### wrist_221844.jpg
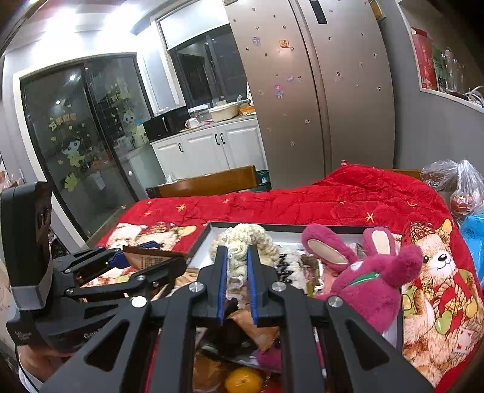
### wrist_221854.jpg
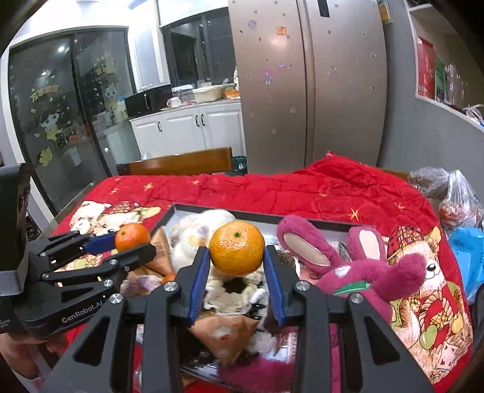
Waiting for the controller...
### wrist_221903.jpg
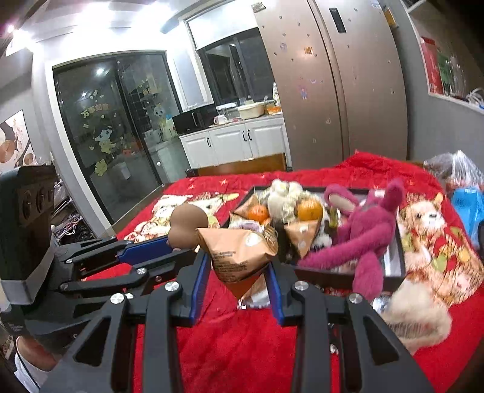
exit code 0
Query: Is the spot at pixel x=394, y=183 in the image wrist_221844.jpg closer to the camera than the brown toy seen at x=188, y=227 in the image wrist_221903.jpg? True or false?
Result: False
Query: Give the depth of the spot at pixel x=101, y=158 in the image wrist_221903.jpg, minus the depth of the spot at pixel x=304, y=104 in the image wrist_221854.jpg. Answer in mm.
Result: 487 mm
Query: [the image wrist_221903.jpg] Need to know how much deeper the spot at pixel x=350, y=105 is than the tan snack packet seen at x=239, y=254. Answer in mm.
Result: 797 mm
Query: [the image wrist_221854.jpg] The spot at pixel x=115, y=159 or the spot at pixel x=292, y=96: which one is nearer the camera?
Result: The spot at pixel x=292, y=96
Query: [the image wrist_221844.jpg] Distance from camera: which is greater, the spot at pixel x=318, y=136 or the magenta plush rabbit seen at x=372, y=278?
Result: The spot at pixel x=318, y=136
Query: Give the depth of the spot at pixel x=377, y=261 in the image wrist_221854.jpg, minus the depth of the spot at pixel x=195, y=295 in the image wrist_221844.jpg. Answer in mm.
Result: 53 mm
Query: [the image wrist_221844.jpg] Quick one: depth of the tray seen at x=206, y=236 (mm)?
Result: 336 mm
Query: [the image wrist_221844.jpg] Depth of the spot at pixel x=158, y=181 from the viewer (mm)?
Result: 2272 mm
